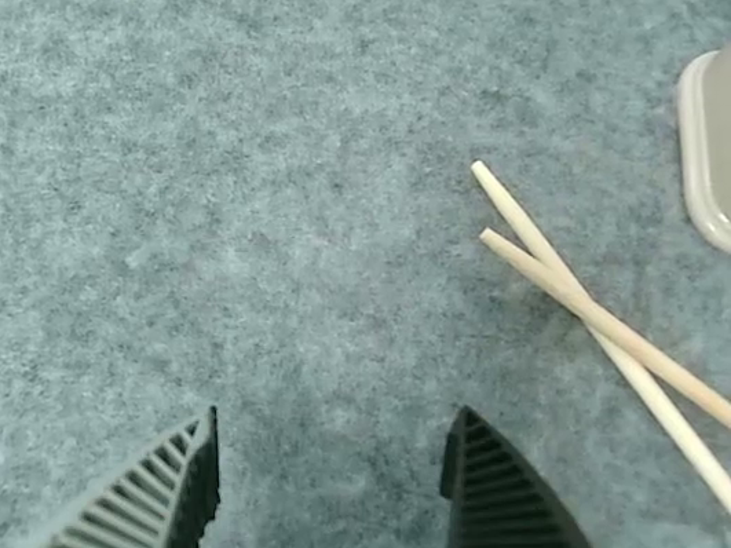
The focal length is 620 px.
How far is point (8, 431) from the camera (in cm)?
15.1
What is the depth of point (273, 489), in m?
0.150
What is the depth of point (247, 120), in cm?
16.8
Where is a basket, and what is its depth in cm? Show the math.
Position in the image: (709, 143)
Edges: (704, 54), (704, 236)
Size in pixels = 236 - 54 = 182 px
Actual size ≈ 5.0 cm
Distance = focal length × actual size / size in pixels = 620 × 5.0 / 182 = 17.0 cm
